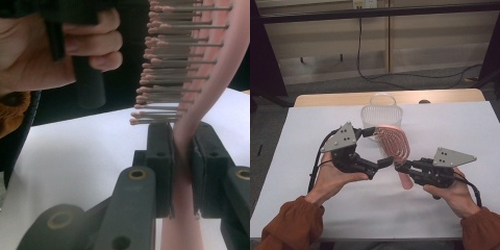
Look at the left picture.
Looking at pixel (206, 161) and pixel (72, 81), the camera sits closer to pixel (206, 161).
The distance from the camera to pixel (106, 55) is 18.3 cm.
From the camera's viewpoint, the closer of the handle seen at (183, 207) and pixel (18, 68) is the handle seen at (183, 207).
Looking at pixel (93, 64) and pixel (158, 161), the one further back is pixel (93, 64).
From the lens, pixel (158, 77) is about 8.0 cm away.
